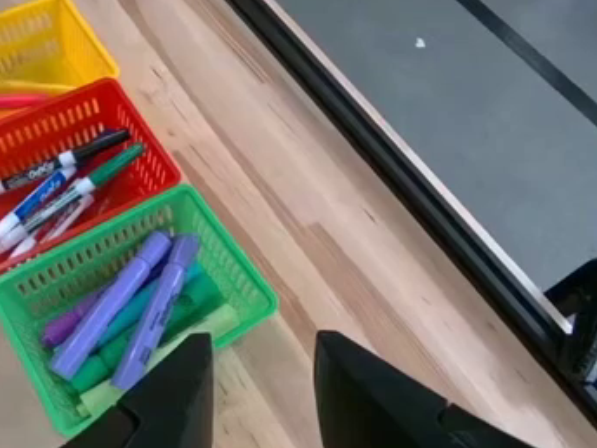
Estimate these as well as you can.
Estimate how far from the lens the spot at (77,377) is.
Estimated at 34 cm.
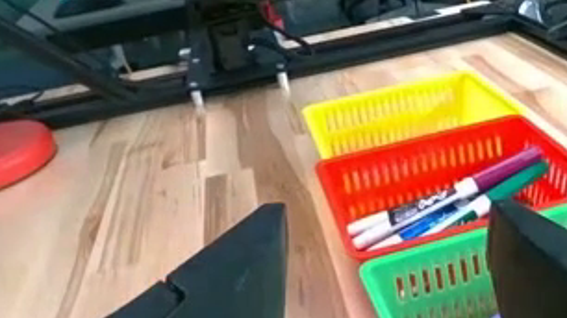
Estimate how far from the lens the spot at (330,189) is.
Estimated at 40 cm.
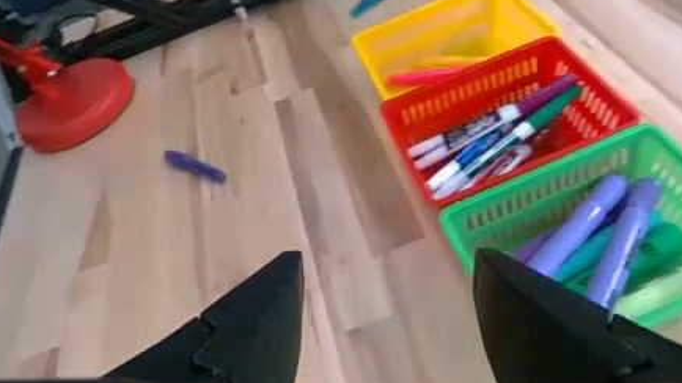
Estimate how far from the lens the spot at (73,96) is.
Estimated at 62 cm.
